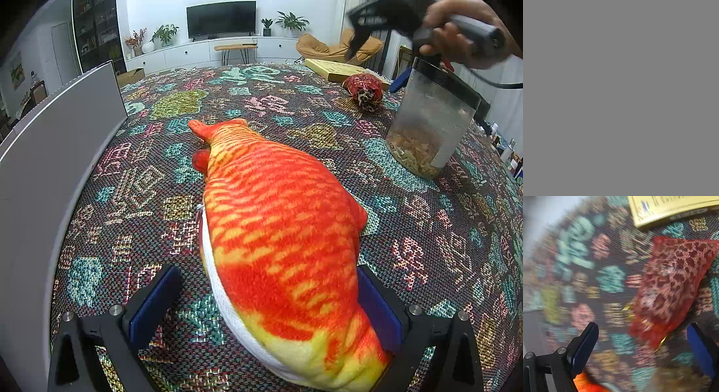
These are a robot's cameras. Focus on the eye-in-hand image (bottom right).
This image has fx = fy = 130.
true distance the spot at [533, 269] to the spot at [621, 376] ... 38.3 cm.
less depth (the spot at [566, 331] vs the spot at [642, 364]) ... The spot at [642, 364].
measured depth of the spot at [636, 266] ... 15.9 cm.
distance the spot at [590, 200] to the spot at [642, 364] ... 30.2 cm.
